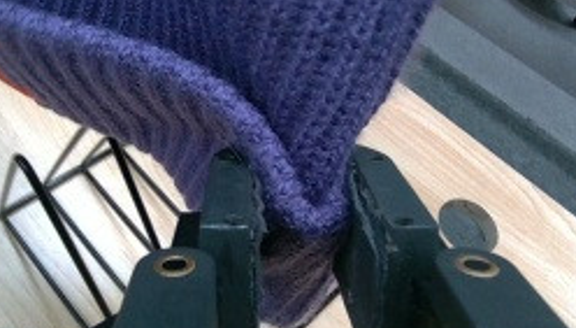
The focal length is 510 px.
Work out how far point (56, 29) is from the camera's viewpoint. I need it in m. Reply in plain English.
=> Looking through the camera, point (56, 29) is about 0.085 m away.
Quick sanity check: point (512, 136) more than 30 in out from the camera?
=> Yes.
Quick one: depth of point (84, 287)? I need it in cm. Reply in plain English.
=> The z-distance from the camera to point (84, 287) is 31.4 cm.
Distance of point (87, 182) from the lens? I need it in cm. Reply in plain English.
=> The range from the camera to point (87, 182) is 35.5 cm.
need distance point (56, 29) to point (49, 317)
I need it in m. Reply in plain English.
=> Going straight from point (56, 29) to point (49, 317) covers 0.266 m.
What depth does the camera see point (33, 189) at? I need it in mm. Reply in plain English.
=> The camera is separated from point (33, 189) by 342 mm.
